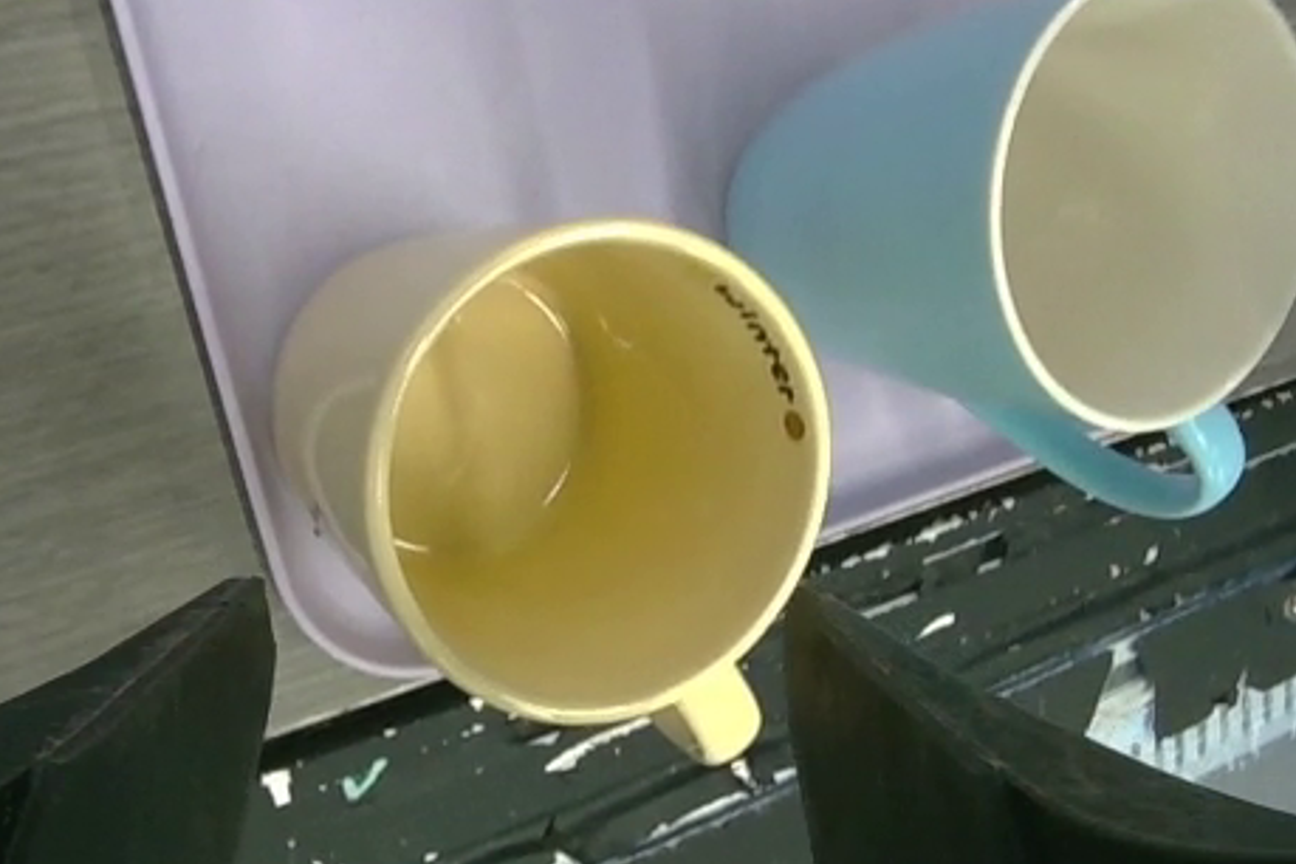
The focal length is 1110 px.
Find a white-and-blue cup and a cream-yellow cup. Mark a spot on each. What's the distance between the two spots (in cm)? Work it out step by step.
White-and-blue cup: pixel (1037, 210), depth ≈ 25.7 cm
Cream-yellow cup: pixel (554, 433), depth ≈ 26.0 cm
Gap across the image ≈ 12.4 cm
Depth gap = 26.0 - 25.7 = 0.3 cm
Straight-line distance = √(gap across the image² + depth gap²) = √(12.4² + 0.3²) = 12.4 cm
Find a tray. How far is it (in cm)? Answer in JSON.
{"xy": [410, 18], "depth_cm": 24.1}
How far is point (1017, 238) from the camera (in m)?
0.26
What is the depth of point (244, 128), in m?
0.23
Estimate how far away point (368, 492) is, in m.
0.16
